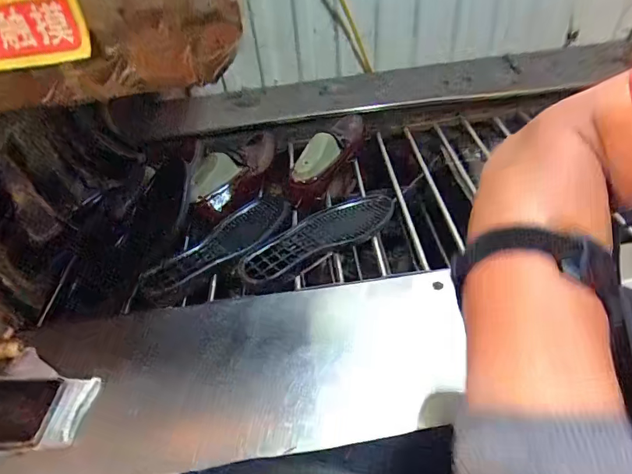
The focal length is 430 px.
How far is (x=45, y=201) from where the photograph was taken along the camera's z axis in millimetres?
642

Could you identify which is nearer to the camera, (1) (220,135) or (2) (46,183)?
(2) (46,183)

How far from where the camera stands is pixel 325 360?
0.518 metres

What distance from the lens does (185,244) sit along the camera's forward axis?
2.341 ft

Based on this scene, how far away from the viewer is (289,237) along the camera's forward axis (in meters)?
0.695

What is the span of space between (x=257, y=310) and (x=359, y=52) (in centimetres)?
83.5

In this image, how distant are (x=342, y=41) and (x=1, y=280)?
910 millimetres

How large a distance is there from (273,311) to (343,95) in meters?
0.660

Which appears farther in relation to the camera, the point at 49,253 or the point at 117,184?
the point at 117,184

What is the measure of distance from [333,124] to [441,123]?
0.226 m

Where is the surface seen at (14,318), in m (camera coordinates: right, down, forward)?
(-0.410, 0.111, 0.583)

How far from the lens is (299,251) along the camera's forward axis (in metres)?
0.673

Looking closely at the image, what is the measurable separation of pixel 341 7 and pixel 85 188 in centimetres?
67.2

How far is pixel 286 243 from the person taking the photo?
686 millimetres

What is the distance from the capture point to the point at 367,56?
1108 mm

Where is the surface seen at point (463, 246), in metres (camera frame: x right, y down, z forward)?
(0.222, 0.015, 0.644)

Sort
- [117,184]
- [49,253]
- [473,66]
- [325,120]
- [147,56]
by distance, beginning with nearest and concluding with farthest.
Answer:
1. [147,56]
2. [49,253]
3. [117,184]
4. [325,120]
5. [473,66]

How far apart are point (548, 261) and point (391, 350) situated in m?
0.342

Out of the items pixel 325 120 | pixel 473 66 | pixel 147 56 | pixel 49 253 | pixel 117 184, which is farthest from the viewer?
pixel 473 66

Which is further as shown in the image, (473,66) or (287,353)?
(473,66)

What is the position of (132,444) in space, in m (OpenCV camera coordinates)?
(-0.291, 0.328, 0.678)

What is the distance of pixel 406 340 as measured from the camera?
20.97 inches

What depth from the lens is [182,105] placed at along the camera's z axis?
2.817 ft
